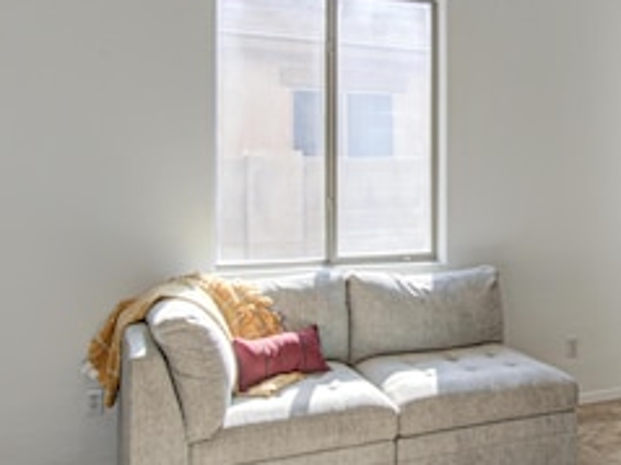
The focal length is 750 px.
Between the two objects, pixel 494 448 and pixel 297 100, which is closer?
pixel 494 448

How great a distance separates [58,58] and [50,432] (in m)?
1.70

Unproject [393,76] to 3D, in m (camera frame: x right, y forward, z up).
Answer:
(0.48, 4.19, 0.89)

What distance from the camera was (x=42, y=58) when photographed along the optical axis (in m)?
3.69

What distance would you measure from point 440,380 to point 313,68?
5.90ft

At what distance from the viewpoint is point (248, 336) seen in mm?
3553

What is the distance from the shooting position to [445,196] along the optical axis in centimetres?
420

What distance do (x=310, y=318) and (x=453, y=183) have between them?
1129 mm

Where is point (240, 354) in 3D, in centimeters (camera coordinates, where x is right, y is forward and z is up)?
(-26, 339, -50)

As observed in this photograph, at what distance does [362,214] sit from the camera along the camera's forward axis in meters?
4.22

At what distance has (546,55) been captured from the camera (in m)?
4.28

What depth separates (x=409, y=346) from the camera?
3853mm

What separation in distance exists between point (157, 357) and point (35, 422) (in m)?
1.13

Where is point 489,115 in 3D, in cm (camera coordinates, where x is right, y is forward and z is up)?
(105, 421, 68)

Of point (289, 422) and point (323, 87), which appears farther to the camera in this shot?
point (323, 87)

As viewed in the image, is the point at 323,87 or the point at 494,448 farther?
the point at 323,87

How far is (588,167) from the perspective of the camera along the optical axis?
174 inches

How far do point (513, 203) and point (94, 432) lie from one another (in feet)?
7.98

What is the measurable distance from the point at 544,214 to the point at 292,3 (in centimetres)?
191

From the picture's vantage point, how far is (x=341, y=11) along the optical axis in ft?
13.4

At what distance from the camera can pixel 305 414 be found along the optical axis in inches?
122
